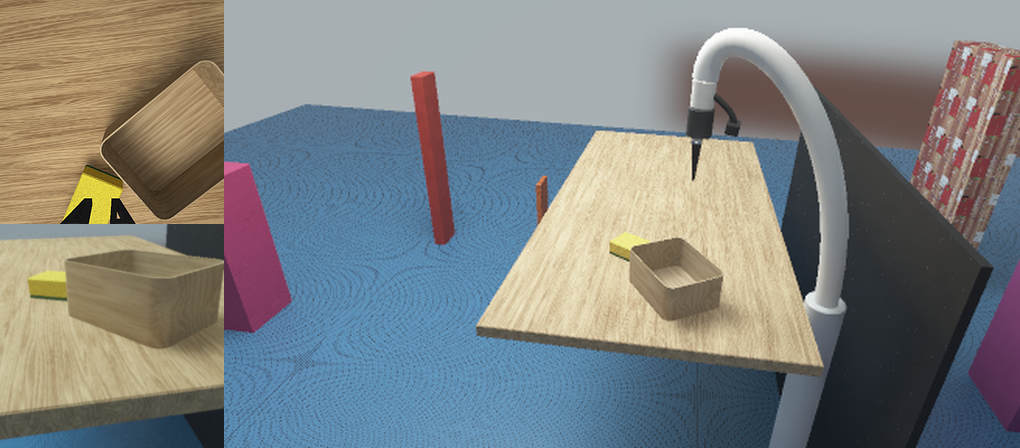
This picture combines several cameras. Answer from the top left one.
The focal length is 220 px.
Straight-line distance, the bin @ [183, 139] to the sponge @ [99, 192]: 170 mm.
The estimated depth of the bin @ [183, 139] from the camera is 376 mm.
Along the camera's viewing axis, pixel [218, 20] is 351 mm out.
The actual distance between pixel [218, 20] and pixel [161, 185] is close to 299 mm.
A straight line from pixel [38, 152] to pixel [73, 129] would be 78 mm long.
From the look of it, the sponge @ [99, 192] is 358 mm from the camera.
